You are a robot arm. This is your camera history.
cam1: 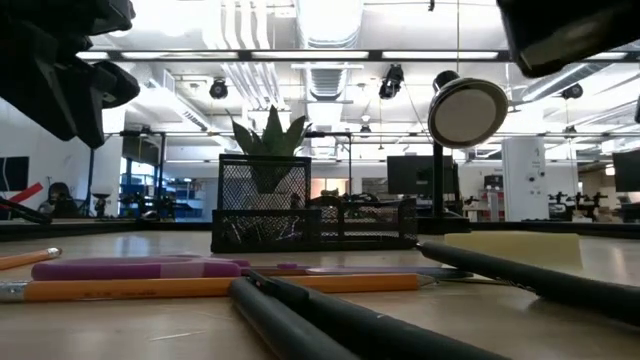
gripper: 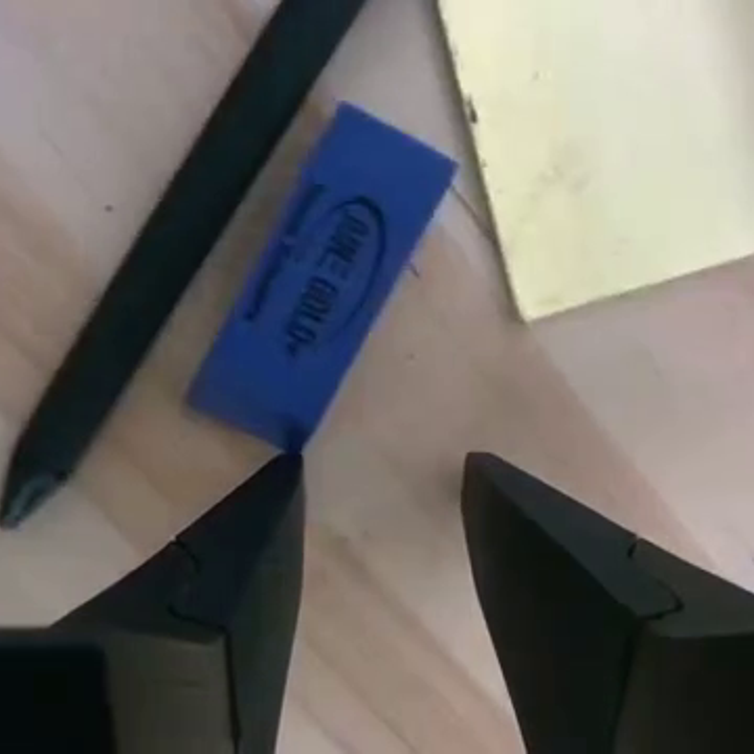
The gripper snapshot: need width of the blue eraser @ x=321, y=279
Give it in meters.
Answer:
0.018
